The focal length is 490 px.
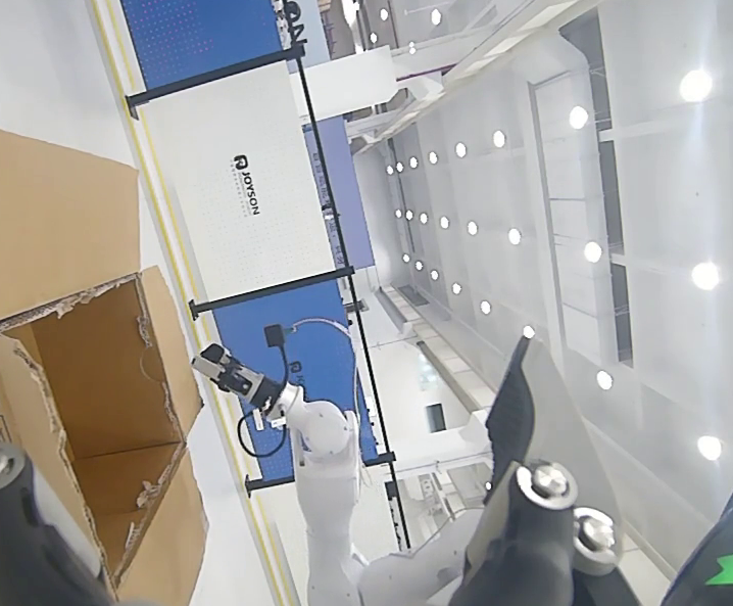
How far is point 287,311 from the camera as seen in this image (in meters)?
3.348

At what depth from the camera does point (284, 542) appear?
12.522ft

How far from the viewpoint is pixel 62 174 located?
13.66 inches

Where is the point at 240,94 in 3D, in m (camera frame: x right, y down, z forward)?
(-0.779, -1.303, 3.003)

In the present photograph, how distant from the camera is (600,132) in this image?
5359 mm

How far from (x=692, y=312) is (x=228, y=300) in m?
4.139

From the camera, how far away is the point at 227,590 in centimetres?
267.0

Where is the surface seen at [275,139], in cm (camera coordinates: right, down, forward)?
(-57.4, -103.5, 308.1)

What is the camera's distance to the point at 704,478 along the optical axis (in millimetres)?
4936

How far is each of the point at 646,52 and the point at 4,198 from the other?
220.62 inches

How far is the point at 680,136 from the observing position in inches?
179.79

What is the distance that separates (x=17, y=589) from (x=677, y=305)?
567.8 centimetres

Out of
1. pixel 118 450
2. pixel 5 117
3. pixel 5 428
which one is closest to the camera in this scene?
pixel 5 428

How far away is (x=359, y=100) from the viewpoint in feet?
20.329

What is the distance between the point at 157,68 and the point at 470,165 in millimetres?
5384

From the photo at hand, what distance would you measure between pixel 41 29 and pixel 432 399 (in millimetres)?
6487

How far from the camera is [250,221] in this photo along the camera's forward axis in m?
3.159

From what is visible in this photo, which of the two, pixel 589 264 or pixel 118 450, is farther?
pixel 589 264

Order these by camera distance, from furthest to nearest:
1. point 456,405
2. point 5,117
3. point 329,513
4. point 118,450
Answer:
1. point 456,405
2. point 5,117
3. point 329,513
4. point 118,450

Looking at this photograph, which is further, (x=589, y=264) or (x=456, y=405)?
(x=456, y=405)

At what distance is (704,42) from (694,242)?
1601mm

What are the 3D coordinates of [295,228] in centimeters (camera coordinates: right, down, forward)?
(-46.4, -48.9, 320.9)
